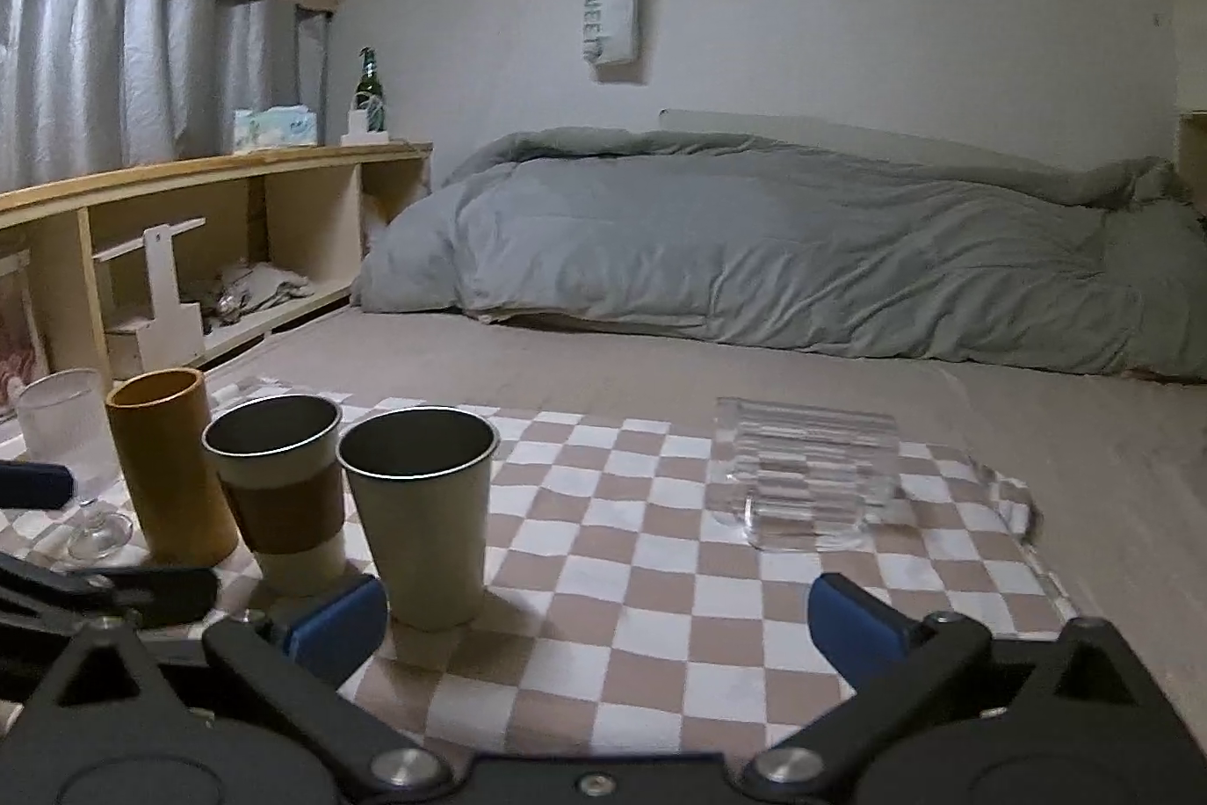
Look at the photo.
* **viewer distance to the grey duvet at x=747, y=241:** 1125 millimetres.
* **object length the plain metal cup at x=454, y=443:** 120 millimetres.
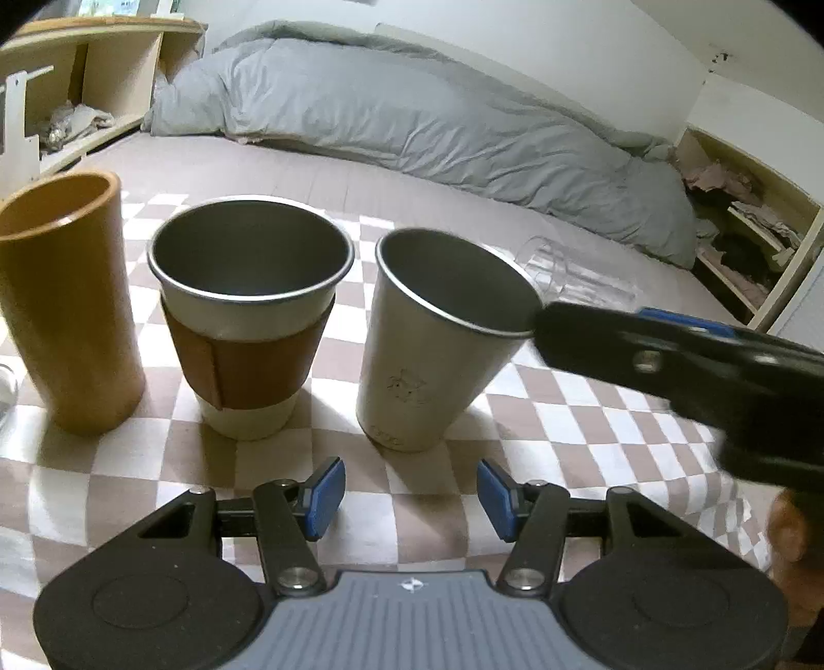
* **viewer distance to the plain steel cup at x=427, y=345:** 153 millimetres.
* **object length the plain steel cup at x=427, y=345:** 111 millimetres.
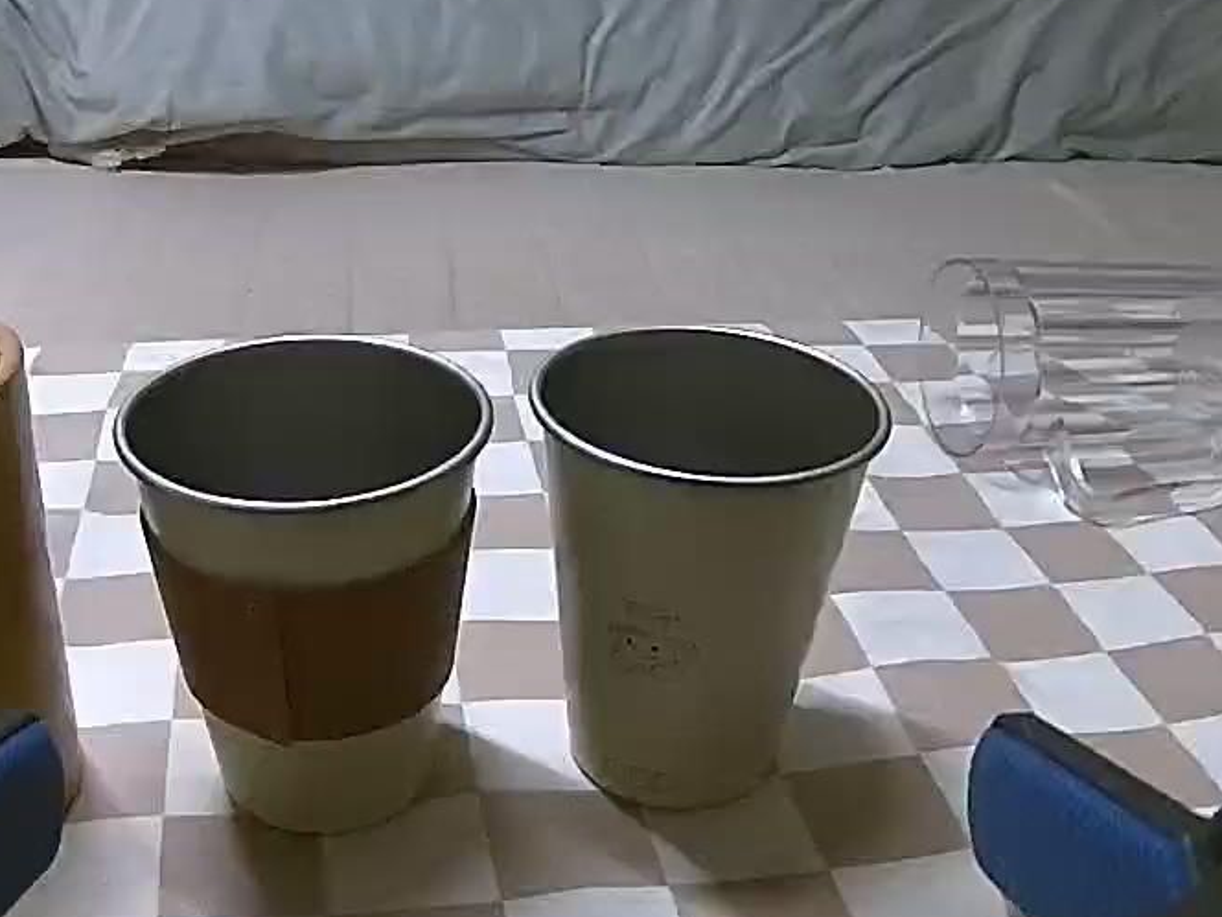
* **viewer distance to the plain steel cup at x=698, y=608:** 306 millimetres.
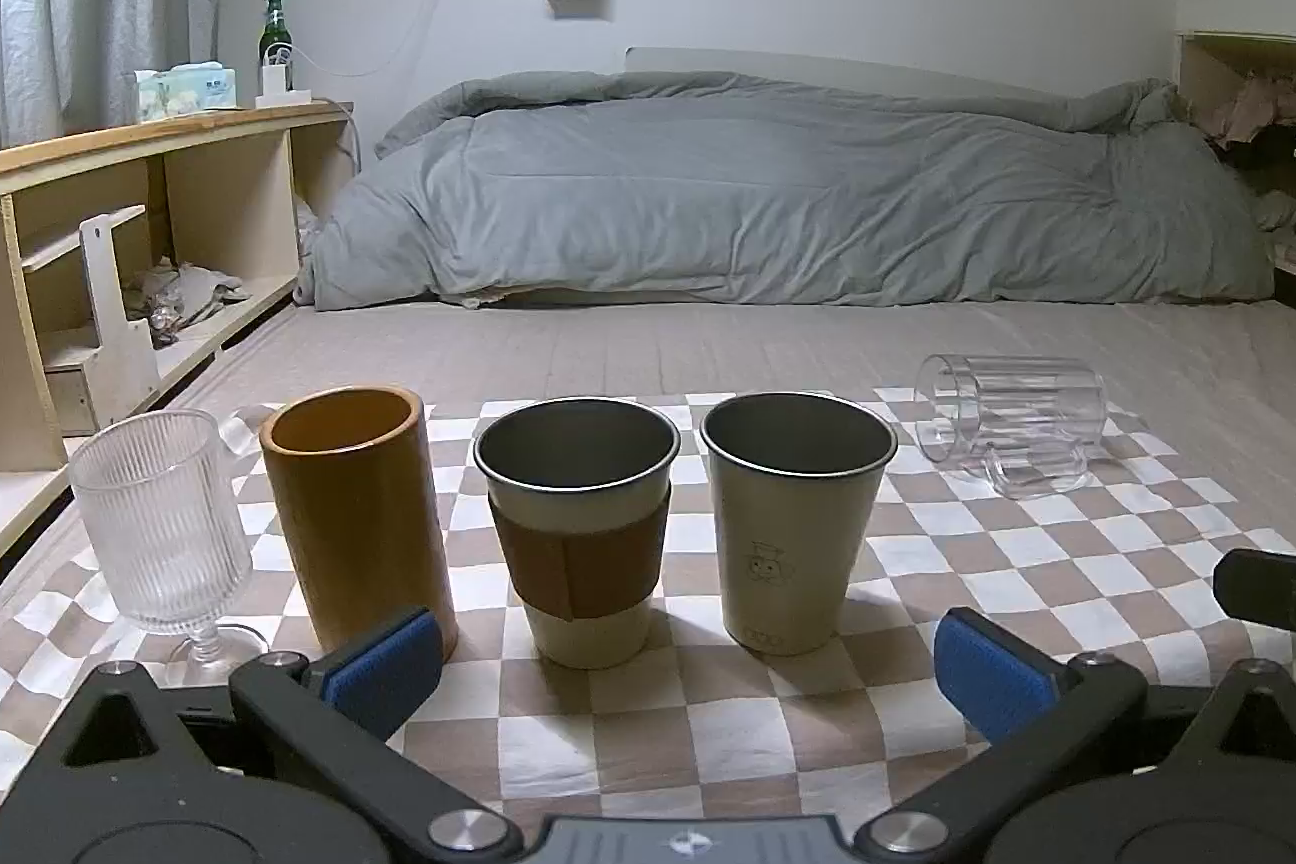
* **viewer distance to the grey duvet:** 1156 millimetres.
